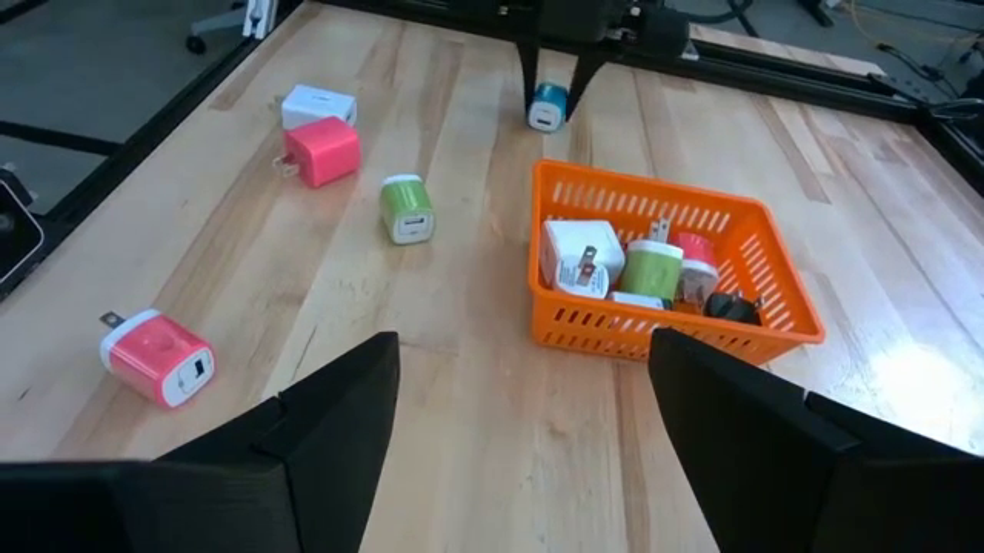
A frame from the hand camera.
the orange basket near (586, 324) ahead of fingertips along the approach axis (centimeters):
14.0
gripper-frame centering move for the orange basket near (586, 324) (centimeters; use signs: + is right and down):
4.0, 6.2
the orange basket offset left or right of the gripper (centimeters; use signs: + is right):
4.0
